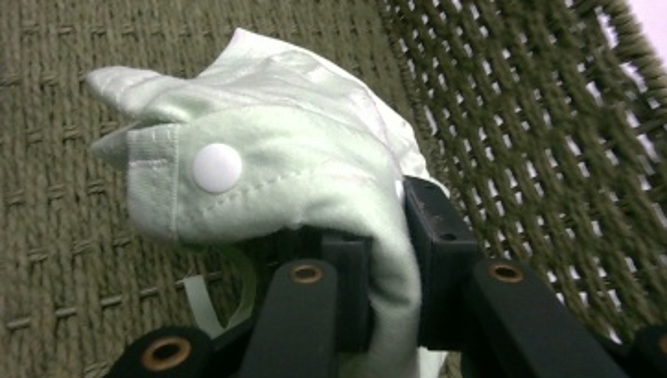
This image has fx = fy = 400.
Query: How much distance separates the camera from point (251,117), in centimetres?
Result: Approx. 7.9 centimetres
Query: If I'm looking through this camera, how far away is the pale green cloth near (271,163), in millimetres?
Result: Approx. 79 millimetres
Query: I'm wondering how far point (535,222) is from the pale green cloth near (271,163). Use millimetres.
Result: Approx. 140 millimetres
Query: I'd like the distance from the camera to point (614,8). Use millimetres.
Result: Approx. 132 millimetres
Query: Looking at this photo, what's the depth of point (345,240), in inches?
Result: Approx. 3.1 inches
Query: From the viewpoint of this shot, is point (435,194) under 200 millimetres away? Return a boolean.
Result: True
